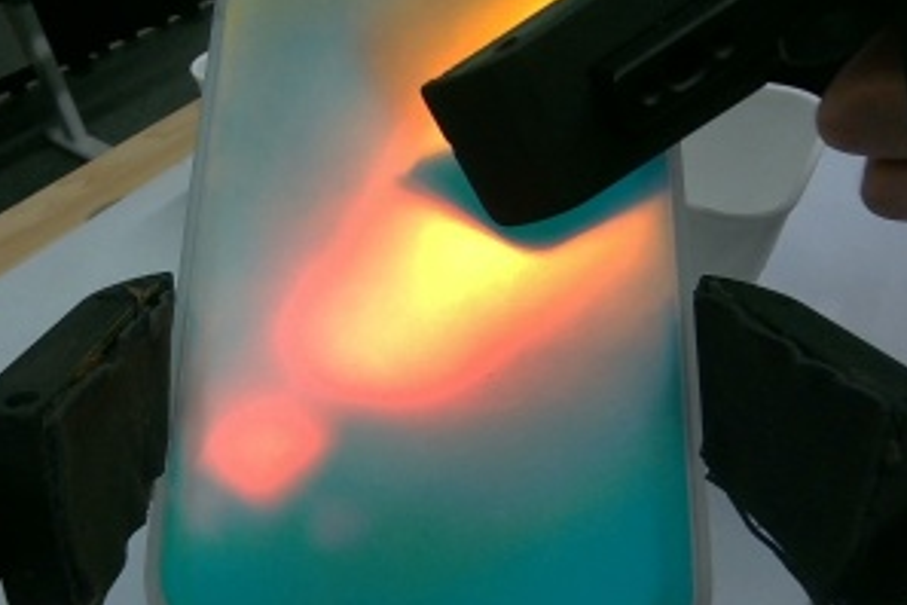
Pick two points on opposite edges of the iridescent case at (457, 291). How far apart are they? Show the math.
Physical size: about 6.7 cm
Edges: (181, 291), (679, 291)
Size in the image = 679 - 181 = 498 px
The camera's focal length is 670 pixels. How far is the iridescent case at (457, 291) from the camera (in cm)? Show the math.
Distance from the camera = focal length * physical size / size in the image = 670 * 6.7 / 498 = 9.0 cm
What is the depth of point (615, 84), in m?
0.081
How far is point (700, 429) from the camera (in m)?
0.085
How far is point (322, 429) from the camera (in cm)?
8.6
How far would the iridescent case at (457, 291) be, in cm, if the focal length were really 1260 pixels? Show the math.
Distance from the camera = focal length * physical size / size in the image = 1260 * 6.7 / 498 = 17.0 cm
